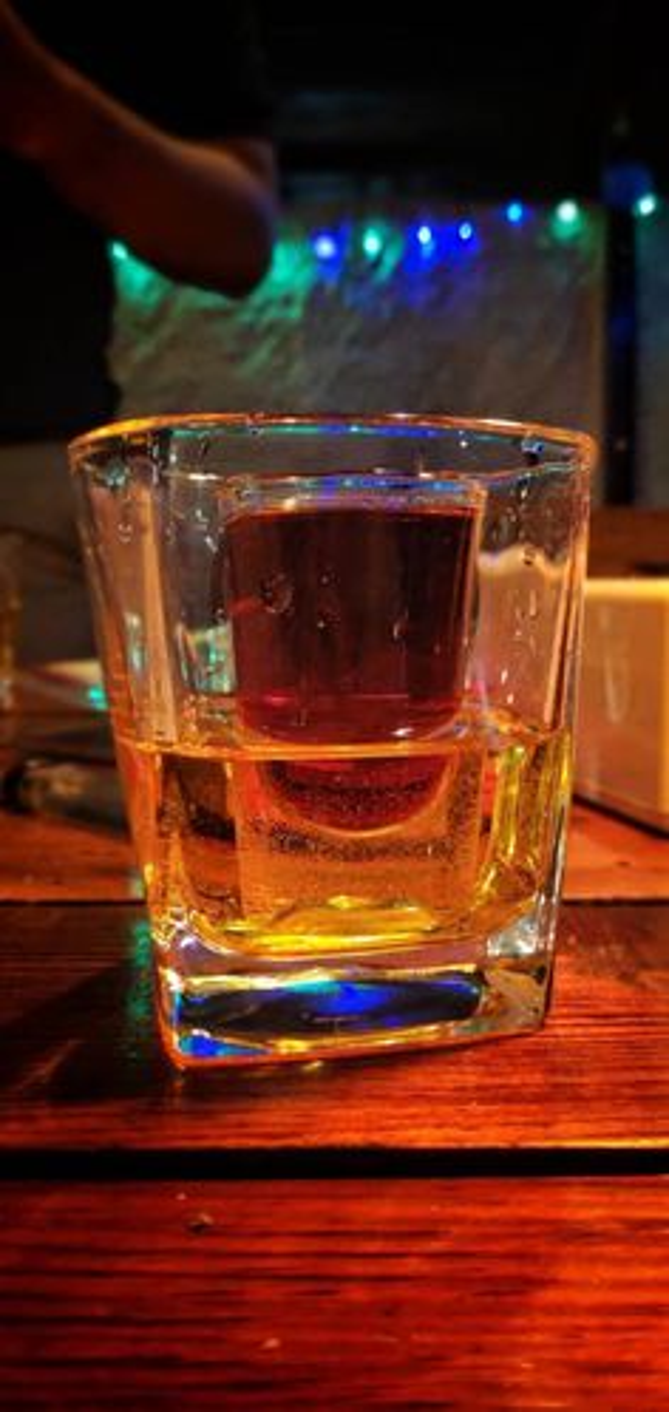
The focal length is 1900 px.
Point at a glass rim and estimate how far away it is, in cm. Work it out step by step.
Location: (341, 423)
Edge pixels: (80, 435), (596, 446)
Apparent size = √((596 - 80)² + (446 - 435)²) = 516 px
Physical size ≈ 7.9 cm
Depth = focal length · physical size / apparent size = 1900 · 7.9 / 516 = 29.1 cm
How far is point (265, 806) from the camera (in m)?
0.279
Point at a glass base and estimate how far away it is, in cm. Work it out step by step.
Location: (355, 1002)
Edge pixels: (162, 1024), (548, 982)
Apparent size = √((548 - 162)² + (1024 - 982)²) = 388 px
Physical size ≈ 5.6 cm
Depth = focal length · physical size / apparent size = 1900 · 5.6 / 388 = 27.4 cm
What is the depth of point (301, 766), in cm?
27.8
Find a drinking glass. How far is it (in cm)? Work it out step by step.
Location: (338, 715)
Edge pixels: (327, 415), (361, 1050)
Apparent size = √((361 - 327)² + (1050 - 415)²) = 636 px
Physical size ≈ 9.5 cm
Depth = focal length · physical size / apparent size = 1900 · 9.5 / 636 = 28.4 cm
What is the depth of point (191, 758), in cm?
28.0
